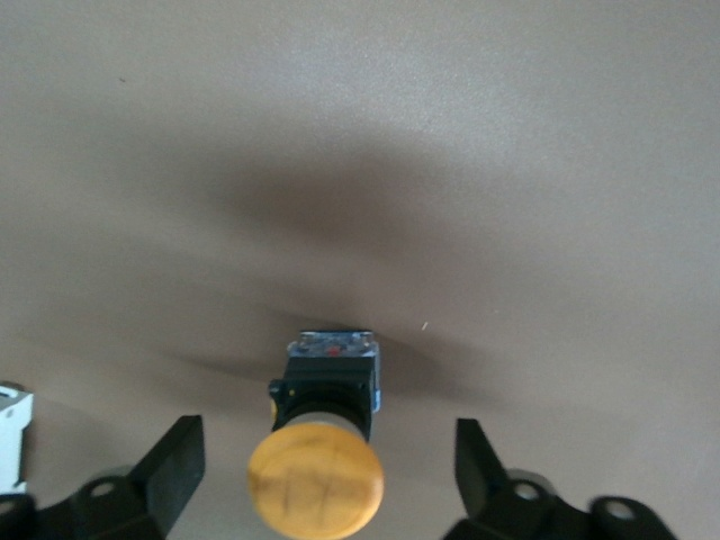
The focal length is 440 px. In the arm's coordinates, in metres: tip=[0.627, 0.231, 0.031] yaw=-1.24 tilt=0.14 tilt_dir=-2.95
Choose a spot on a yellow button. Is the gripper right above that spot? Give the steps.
Yellow button: at (316, 487)
Going straight down, the gripper lands at: (334, 430)
Gap right in the picture ~ -0.001 m
Gap up in the picture ~ 0.011 m (measured in the arm's xy plane; from this camera angle, the point appears below the landing spot)
Picture right, in the arm's axes = (cos(yaw), sin(yaw)) = (cos(-1.24), sin(-1.24)) = (0.325, -0.946)
Picture up, in the arm's axes = (-sin(yaw), cos(yaw)) = (0.946, 0.325)
Move = gap right * picture right + gap up * picture up = -0.001 * (0.325, -0.946) + 0.011 * (0.946, 0.325) = (0.010, 0.005) m
New position = tip + move = (0.627, 0.231) + (0.010, 0.005) = (0.637, 0.236) m
Length of the move = sqrt(0.010**2 + 0.005**2) = 0.011 m
Lined up (within 0.02 m)? 0.011 < 0.02, so yes
